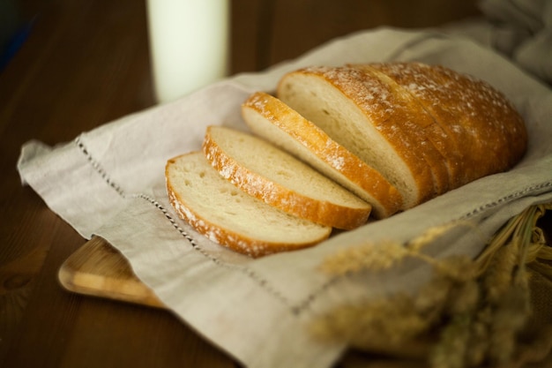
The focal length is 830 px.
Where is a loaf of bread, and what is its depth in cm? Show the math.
Location: (343, 153)
Opposite edges: (171, 200), (512, 108)
Size in pixels = √((512 - 171)² + (200 - 108)²) = 353 px
True size ≈ 23.9 cm
Distance = focal length · true size / size in pixels = 830 · 23.9 / 353 = 56.2 cm
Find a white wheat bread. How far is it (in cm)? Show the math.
Location: (385, 131)
Opposite edges: (278, 87), (523, 151)
Size in pixels = √((523 - 278)² + (151 - 87)²) = 253 px
True size ≈ 17.4 cm
Distance = focal length · true size / size in pixels = 830 · 17.4 / 253 = 57.1 cm
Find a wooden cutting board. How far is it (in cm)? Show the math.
Location: (104, 274)
Opposite edges: (67, 259), (163, 305)
Size in pixels = √((163 - 67)² + (305 - 259)²) = 106 px
True size ≈ 6.3 cm
Distance = focal length · true size / size in pixels = 830 · 6.3 / 106 = 49.3 cm
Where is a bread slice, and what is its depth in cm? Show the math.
Location: (282, 178)
Opposite edges: (205, 138), (365, 222)
Size in pixels = √((365 - 205)² + (222 - 138)²) = 181 px
True size ≈ 12.1 cm
Distance = focal length · true size / size in pixels = 830 · 12.1 / 181 = 55.5 cm
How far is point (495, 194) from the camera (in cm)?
52.5
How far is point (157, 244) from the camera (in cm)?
51.5
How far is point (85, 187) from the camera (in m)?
0.584
